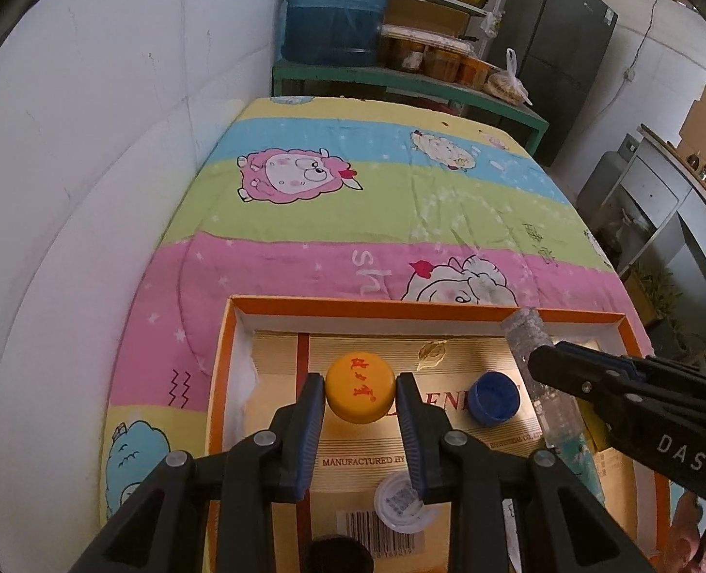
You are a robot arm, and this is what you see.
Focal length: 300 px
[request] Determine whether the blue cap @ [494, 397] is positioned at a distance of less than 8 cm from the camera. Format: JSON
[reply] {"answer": false}
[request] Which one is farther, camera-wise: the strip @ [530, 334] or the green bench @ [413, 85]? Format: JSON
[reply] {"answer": "green bench"}
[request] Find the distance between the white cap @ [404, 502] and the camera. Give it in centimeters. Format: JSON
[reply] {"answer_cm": 10.6}
